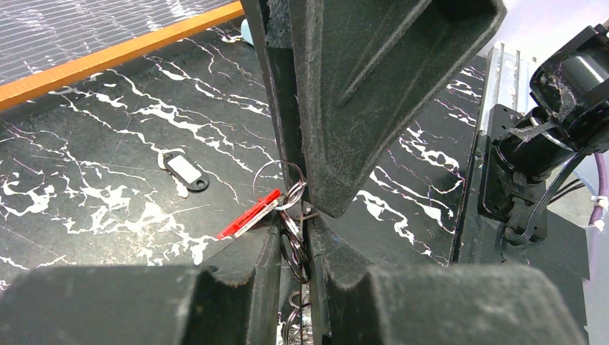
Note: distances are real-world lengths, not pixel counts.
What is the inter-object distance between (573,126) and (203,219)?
336mm

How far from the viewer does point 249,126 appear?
32.4 centimetres

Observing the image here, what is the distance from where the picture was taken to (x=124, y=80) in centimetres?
32.8

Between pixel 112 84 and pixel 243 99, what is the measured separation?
0.136 meters

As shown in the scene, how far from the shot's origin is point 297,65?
8.6 cm

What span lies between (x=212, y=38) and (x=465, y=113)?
1.143 feet

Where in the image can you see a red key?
(250, 215)

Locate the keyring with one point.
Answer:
[296,251]

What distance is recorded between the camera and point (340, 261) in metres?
0.080

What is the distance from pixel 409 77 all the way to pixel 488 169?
0.312 metres

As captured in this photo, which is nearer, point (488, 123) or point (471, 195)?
point (471, 195)

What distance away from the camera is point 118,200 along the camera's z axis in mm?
251

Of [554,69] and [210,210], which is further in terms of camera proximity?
[554,69]

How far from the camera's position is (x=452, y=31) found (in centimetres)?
9.4

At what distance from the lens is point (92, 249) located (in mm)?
225

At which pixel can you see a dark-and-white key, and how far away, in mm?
(185,171), 274 mm

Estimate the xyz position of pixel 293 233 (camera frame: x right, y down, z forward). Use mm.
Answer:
(-2, 22, 116)

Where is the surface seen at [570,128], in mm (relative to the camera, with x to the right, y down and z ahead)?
(245, -43, 277)

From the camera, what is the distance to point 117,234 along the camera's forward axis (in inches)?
9.25

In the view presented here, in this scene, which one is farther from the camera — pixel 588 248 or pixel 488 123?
pixel 488 123
